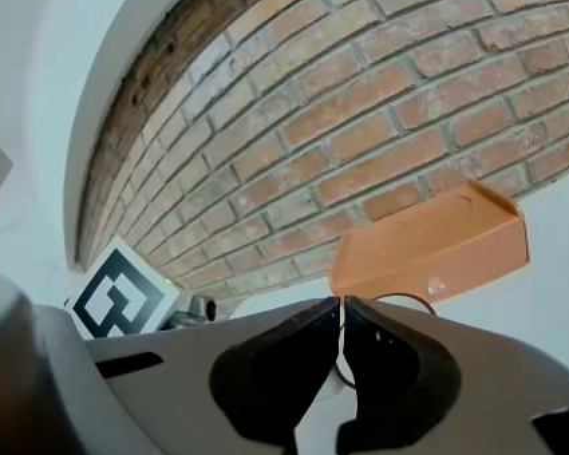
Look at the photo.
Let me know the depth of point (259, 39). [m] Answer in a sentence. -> Point (259, 39) lies at roughly 0.277 m from the camera.
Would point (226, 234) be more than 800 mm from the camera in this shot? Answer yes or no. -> No.
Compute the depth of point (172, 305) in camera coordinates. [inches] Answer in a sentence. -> The range from the camera to point (172, 305) is 4.5 in.
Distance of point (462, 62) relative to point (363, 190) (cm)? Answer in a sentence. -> The Euclidean distance from point (363, 190) to point (462, 62) measures 26.6 cm.
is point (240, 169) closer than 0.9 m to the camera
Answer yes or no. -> Yes.
